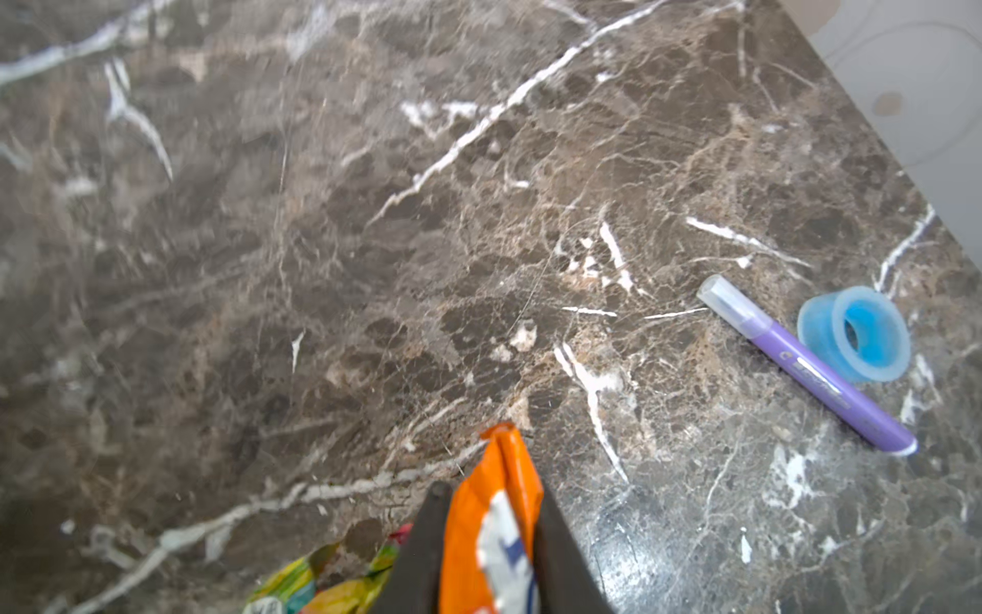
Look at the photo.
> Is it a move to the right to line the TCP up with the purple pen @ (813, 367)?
yes
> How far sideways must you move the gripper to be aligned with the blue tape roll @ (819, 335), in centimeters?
Roughly 18.5 centimeters right.
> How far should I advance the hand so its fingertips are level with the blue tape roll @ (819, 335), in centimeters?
10.1 centimeters forward.
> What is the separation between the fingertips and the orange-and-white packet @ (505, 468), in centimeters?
My estimate: 1.7 centimeters.
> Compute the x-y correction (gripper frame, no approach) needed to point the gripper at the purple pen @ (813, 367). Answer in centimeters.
Move 17.4 centimeters right and 2.2 centimeters down.
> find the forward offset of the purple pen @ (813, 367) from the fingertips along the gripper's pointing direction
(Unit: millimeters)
87 millimeters forward.
